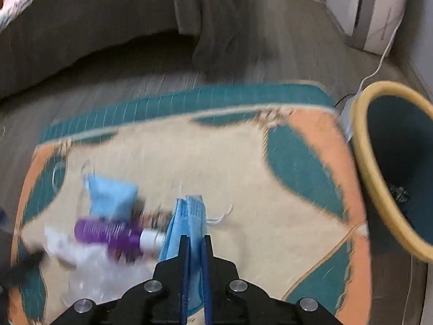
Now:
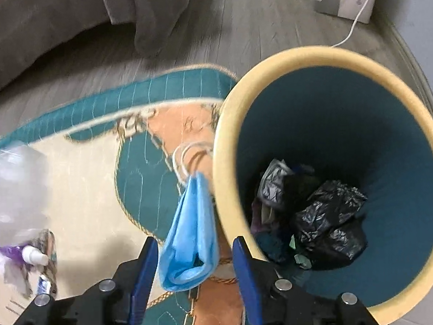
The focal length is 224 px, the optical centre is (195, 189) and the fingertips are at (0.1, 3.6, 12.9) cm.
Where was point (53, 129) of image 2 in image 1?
[157, 114]
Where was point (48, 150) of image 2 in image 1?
[164, 131]
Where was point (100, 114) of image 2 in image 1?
[221, 106]
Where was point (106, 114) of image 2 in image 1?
[230, 106]
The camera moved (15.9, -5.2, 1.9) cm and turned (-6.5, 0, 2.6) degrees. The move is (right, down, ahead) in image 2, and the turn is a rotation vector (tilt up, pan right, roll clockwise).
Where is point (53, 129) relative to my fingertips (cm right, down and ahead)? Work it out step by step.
In image 1: (157, 114)
Lens distortion: too large to triangulate
Depth by eye ≈ 26.1 cm
Right of the camera ≈ -19.9 cm
Down from the camera ≈ -8.5 cm
Offset = (right, down, depth) − fingertips = (-19.9, -8.5, 26.1) − (0.1, 3.6, 12.9) = (-20.0, -12.1, 13.2) cm
Would the fingertips close on that exact spot? no
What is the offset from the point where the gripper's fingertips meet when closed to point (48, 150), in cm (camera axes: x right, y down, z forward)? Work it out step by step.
In image 1: (164, 131)
Lens distortion: too large to triangulate
Depth by eye ≈ 26.1 cm
Right of the camera ≈ -20.7 cm
Down from the camera ≈ -5.5 cm
Offset = (right, down, depth) − fingertips = (-20.7, -5.5, 26.1) − (0.1, 3.6, 12.9) = (-20.8, -9.1, 13.2) cm
Would the fingertips close on that exact spot? no
